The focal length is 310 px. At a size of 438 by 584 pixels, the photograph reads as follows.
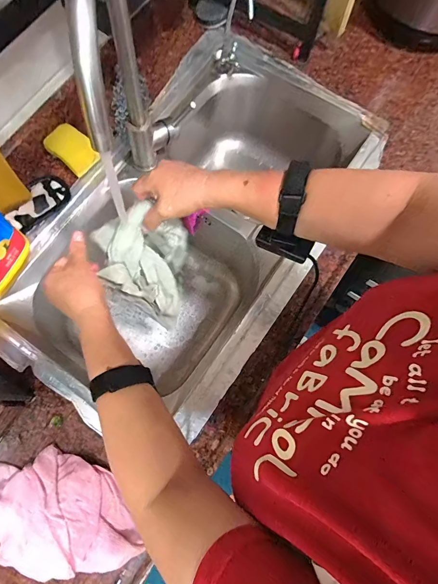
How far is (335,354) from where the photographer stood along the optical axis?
27.5 cm

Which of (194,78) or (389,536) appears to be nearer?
(389,536)

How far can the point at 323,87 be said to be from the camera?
28.53 inches

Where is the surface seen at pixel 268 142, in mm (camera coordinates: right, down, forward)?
(107, -350, 851)

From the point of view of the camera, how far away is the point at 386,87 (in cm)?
75.2

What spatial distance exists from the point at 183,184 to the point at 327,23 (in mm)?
562

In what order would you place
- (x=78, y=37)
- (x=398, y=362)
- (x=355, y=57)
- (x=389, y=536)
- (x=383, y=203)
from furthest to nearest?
(x=355, y=57)
(x=383, y=203)
(x=78, y=37)
(x=398, y=362)
(x=389, y=536)

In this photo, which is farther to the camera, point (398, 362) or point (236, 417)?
point (236, 417)

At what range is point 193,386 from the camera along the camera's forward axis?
488mm

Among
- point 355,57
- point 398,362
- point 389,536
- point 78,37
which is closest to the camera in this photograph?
point 389,536

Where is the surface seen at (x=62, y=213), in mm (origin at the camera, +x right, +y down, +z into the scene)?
(-296, -138, 573)

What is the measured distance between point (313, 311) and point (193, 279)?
0.330m

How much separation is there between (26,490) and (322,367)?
1.437 feet

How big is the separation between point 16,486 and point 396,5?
1228mm

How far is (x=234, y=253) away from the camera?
70.6 cm

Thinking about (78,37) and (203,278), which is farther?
(203,278)

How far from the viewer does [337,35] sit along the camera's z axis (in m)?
0.753

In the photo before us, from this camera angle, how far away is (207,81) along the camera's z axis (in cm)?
73.0

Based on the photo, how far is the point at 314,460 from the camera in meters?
0.201

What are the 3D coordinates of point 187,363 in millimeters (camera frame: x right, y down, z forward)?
(-80, 172, 696)

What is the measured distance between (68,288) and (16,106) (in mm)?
399

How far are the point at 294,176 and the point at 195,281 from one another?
0.455 m

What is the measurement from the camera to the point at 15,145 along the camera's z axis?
563mm
